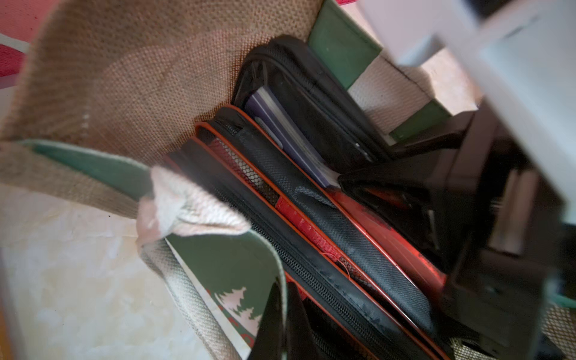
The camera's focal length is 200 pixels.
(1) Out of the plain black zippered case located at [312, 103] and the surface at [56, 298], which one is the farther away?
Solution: surface at [56, 298]
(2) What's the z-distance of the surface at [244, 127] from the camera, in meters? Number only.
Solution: 0.151
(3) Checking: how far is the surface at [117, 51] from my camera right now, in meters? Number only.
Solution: 0.085
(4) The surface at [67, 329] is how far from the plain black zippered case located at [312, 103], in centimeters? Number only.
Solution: 35.3
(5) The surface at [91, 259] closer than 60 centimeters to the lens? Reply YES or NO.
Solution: YES
